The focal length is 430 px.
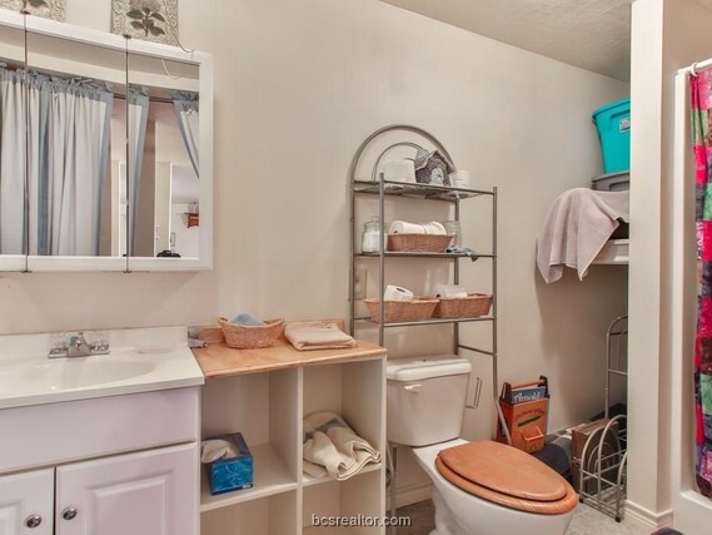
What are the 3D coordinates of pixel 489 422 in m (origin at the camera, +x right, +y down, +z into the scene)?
(0.71, 0.83, 2.26)

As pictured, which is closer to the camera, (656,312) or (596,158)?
(656,312)

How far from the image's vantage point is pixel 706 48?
1.97 meters

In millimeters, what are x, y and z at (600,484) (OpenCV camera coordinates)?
(1185, 1050, 2051)

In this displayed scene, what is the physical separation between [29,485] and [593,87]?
323 cm

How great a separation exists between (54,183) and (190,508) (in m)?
1.09

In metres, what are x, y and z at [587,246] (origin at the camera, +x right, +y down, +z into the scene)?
(1.14, -0.11, 2.08)

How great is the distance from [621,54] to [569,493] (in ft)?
7.75

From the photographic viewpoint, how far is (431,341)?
6.86ft

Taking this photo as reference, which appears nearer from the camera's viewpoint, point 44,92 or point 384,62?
point 44,92

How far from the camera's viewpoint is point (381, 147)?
1.97 m

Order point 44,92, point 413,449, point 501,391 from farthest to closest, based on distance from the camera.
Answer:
point 501,391
point 413,449
point 44,92

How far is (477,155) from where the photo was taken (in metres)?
2.23

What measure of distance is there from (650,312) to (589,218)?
520 mm

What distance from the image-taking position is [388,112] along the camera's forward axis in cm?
198

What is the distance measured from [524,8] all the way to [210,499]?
7.86 ft

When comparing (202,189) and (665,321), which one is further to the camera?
(665,321)

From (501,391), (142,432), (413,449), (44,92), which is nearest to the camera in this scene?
(142,432)

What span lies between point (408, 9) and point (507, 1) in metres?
0.45

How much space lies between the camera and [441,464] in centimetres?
158

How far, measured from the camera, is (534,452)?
2.18 metres

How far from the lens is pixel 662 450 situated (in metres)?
1.84

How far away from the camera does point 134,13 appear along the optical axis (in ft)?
4.87
